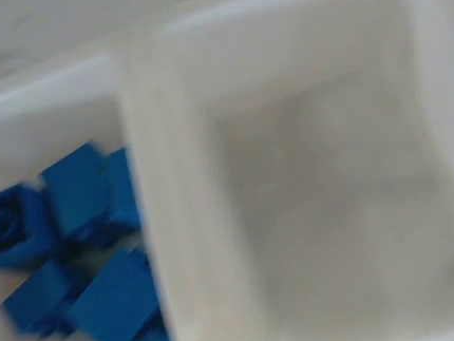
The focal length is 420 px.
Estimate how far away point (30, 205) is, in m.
0.194
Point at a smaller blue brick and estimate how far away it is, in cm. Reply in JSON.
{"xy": [38, 304], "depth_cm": 19.1}
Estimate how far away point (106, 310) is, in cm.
18.3
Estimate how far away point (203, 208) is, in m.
0.142
